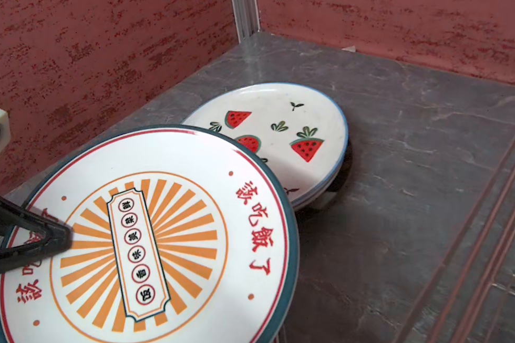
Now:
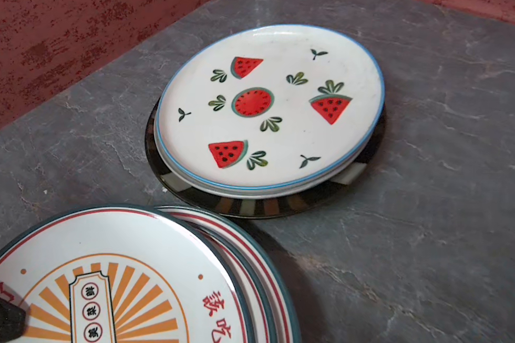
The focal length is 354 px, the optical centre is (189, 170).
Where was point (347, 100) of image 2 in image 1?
[320, 141]
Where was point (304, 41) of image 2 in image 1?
[284, 95]
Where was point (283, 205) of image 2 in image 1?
hidden
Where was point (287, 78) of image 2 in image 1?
[271, 126]
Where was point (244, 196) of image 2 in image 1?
hidden
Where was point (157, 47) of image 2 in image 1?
[163, 105]
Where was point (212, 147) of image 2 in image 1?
hidden
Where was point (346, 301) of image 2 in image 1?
[324, 305]
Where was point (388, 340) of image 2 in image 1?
[359, 334]
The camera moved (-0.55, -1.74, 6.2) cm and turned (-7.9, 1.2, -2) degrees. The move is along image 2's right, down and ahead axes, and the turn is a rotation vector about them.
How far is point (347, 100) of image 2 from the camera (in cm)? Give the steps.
Match in image 1: (320, 141)
Lens distortion: small
Corrected for the turn = (320, 141) rotated by (7.9, -1.2, 2) degrees = (316, 96)
Parallax in x = 316 - 347 = -31 px
Pixels from centre = 316 - 189 = 127 px
Depth = (focal length * move right - pixels from centre * move ahead) / parallax = (354 * (-0.55) - 127 * 6.2) / (-31) = (-194.7 - 787.4) / (-31) = -982.1 / (-31) = 31.7 cm
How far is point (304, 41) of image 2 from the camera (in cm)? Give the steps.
Match in image 1: (284, 95)
Lens distortion: small, but non-square pixels can throw off triangulation
Depth ≈ 37.4 cm
